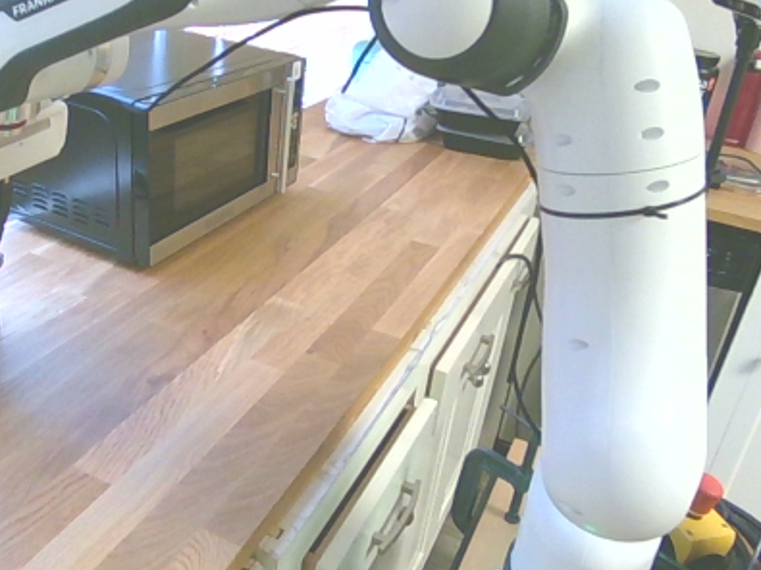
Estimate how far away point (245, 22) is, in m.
0.584
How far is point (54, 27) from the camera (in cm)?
56.5
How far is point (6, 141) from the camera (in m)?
0.788
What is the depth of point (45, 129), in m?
0.839
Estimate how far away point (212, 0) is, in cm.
54.9
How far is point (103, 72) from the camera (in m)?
0.692
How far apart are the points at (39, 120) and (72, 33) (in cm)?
29.6
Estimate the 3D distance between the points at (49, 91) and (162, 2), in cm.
17.0
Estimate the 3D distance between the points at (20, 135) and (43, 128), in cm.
3.6
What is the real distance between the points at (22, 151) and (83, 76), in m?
0.189
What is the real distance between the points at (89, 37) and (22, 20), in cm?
5.6
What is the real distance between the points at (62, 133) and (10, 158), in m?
0.082
